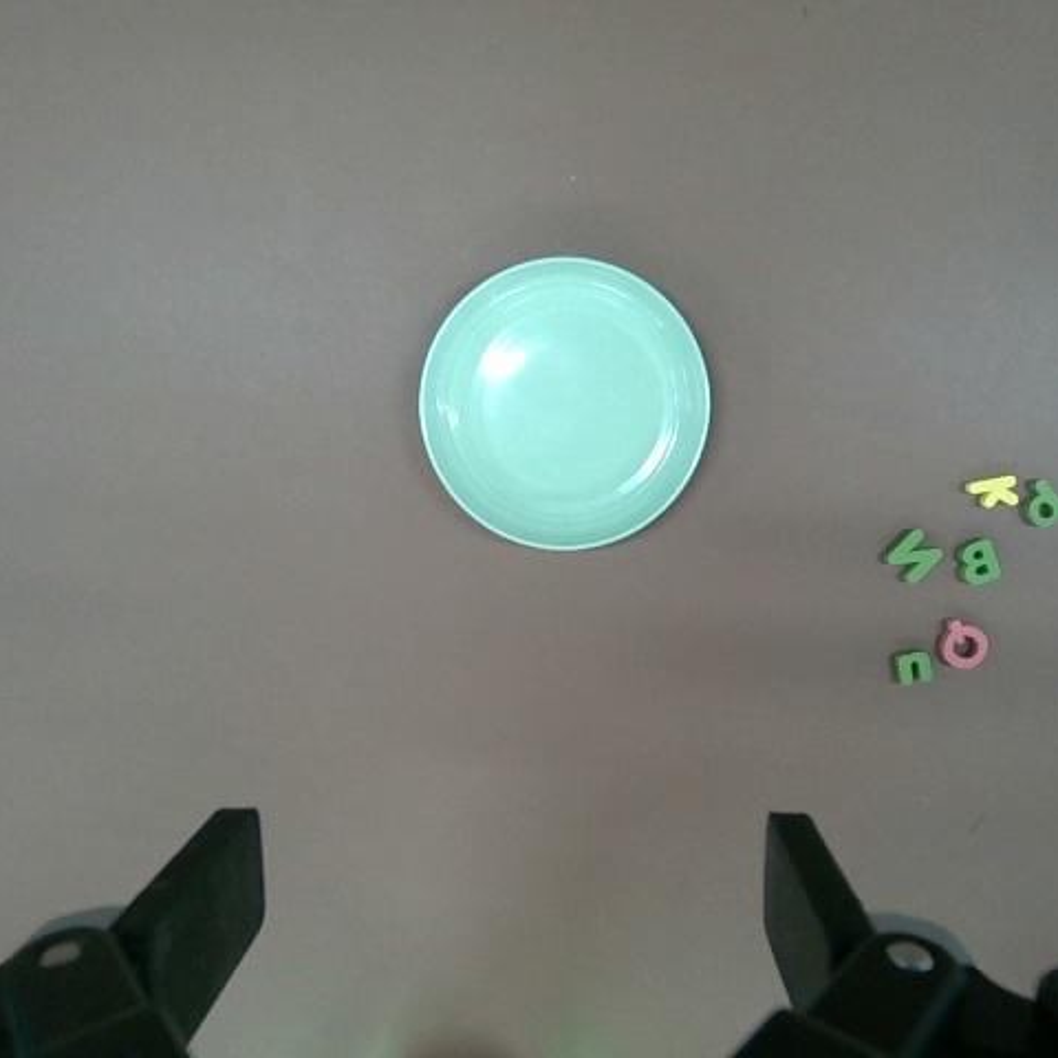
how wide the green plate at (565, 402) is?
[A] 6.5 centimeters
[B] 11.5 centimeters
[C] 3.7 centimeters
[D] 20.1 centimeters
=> [D] 20.1 centimeters
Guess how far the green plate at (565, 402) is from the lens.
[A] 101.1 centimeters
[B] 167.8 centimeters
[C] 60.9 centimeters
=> [C] 60.9 centimeters
